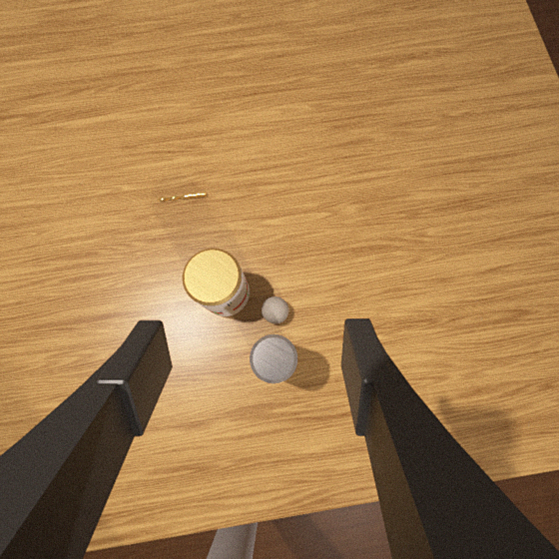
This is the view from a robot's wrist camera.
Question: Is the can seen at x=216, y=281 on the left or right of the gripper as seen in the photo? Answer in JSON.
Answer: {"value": "left"}

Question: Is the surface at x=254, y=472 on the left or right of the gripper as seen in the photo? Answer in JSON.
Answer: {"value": "left"}

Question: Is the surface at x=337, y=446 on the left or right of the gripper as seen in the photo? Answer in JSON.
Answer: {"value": "right"}

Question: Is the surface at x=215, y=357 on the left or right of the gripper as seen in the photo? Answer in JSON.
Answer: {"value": "left"}

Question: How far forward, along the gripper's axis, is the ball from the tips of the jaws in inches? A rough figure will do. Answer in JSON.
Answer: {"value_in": 12}

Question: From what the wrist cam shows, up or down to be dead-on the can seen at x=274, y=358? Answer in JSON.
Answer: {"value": "down"}

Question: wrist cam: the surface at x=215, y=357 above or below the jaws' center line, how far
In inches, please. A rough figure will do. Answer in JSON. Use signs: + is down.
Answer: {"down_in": 10}

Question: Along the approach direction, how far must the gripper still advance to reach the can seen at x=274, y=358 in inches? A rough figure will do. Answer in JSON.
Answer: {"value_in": 8}

